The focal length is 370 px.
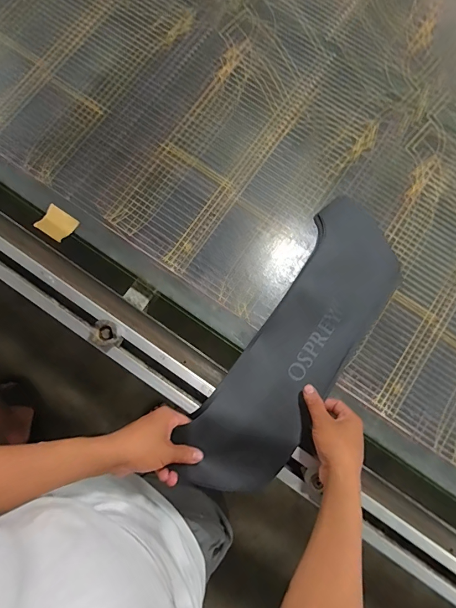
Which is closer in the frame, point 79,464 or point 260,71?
point 79,464

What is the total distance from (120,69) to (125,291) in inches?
15.92

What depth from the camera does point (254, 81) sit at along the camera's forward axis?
0.664m

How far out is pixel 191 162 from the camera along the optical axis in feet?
2.071

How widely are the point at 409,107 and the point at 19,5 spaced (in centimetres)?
73.7

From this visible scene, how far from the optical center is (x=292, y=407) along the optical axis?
21.39 inches

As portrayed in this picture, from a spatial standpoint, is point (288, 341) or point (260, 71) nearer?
point (288, 341)

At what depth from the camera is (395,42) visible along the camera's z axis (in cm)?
68.5

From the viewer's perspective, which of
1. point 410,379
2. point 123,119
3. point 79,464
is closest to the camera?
point 79,464

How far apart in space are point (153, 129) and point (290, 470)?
0.593 metres

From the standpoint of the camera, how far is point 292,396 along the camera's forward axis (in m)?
0.548

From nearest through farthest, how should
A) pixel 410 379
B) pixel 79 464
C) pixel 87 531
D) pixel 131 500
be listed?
pixel 87 531 < pixel 79 464 < pixel 131 500 < pixel 410 379

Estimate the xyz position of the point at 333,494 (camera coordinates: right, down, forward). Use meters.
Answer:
(0.119, 0.214, 0.412)

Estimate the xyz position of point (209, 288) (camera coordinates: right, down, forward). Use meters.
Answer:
(-0.030, -0.024, 0.590)

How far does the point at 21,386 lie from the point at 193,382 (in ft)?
3.250

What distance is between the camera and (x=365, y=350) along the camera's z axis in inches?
22.78

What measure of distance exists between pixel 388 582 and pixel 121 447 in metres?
1.478

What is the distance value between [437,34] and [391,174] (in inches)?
12.12

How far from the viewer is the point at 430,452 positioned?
555 millimetres

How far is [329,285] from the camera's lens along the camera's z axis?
1.919 feet

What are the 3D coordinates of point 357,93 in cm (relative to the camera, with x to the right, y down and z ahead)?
(23.4, -38.0, 66.2)

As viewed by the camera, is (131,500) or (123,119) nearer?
(131,500)

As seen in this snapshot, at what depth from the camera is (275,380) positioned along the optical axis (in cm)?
55.8
